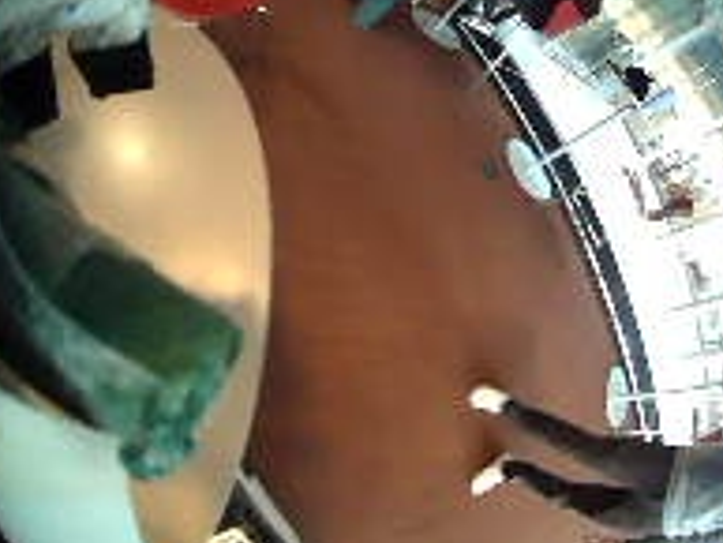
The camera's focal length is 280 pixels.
I'd like to know which is nearer the camera: the spot at pixel <350, 16> or the spot at pixel <492, 28>.

The spot at pixel <350, 16>.

Along the viewing direction, how far away is the spot at pixel <279, 76>?

Approx. 1.30m.

How far is the spot at pixel <440, 91> from where the picture was taken?

Approx. 1.84m.

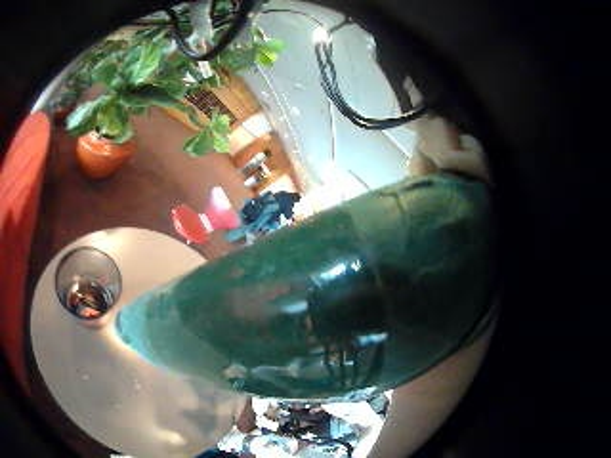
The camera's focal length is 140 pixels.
I'd like to know which is nearer the camera: the spot at pixel <125, 218> or the spot at pixel <159, 210>.

The spot at pixel <125, 218>.

Along the viewing direction, how far away is the spot at pixel <191, 235>?

Approx. 1.32m.

How far is the spot at pixel <199, 239> from where the picture was taken?

Approx. 1.38m.

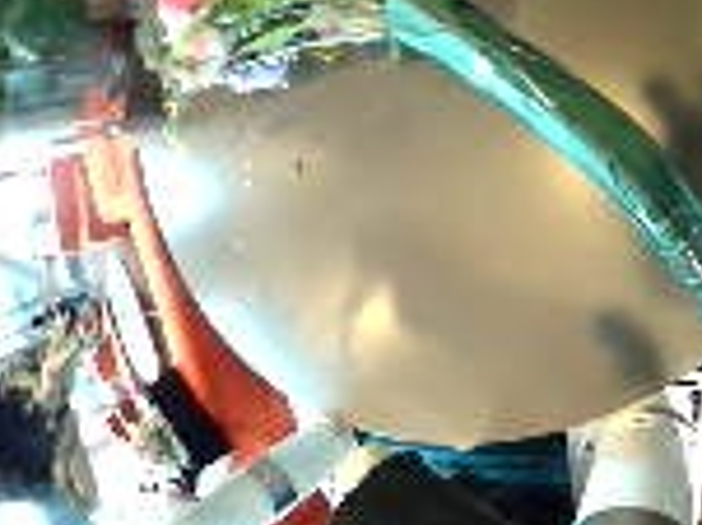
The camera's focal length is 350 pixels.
I'd like to know which is nearer the camera: the spot at pixel <569, 457> or the spot at pixel <271, 490>.

The spot at pixel <569, 457>.

Along the viewing direction, how far away is the spot at pixel <392, 383>?

Approx. 0.33m.

How far is the spot at pixel <309, 295> from where the picture was taken?

Approx. 0.39m.

